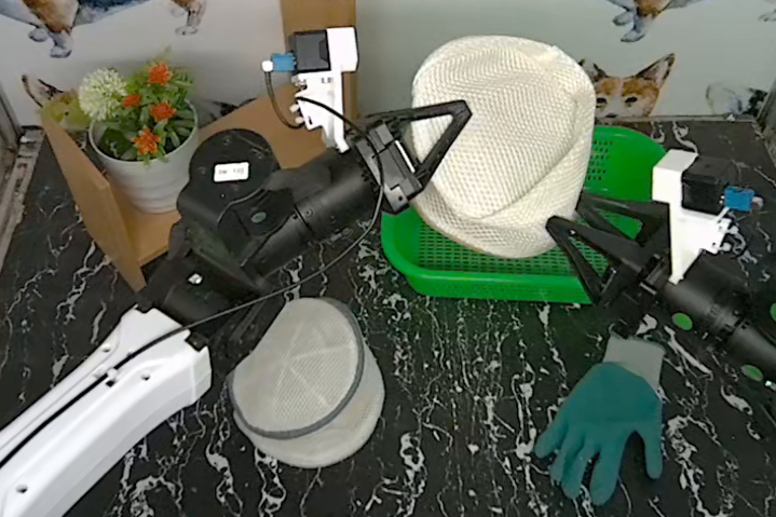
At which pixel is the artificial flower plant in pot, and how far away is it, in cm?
(144, 112), 94.4 cm
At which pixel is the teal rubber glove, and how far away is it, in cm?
(617, 400), 95.0 cm
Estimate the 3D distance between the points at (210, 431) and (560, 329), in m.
0.443
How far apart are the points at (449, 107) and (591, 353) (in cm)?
50.7
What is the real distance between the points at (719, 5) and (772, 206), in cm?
29.5
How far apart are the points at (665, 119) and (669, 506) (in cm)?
62.1
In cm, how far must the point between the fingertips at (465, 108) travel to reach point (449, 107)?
1.6
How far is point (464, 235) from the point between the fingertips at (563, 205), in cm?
9.7
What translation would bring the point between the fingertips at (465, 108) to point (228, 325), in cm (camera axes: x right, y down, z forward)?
-17.0, 15.5, -8.7
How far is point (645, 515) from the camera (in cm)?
86.8
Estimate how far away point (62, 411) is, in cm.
47.8
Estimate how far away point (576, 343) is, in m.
1.001
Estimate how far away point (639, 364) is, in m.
0.968
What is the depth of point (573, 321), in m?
1.020
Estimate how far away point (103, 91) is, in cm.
95.4
